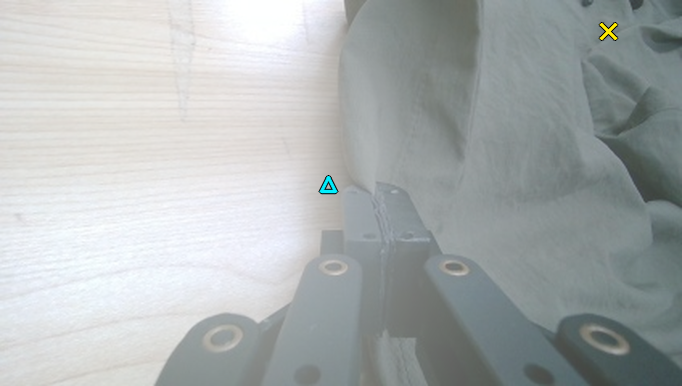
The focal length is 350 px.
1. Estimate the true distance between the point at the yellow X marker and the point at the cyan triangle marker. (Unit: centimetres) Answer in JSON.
{"answer_cm": 27.5}
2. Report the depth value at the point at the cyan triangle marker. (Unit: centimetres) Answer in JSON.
{"answer_cm": 13.7}
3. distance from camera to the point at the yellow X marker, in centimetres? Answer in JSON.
{"answer_cm": 26.6}
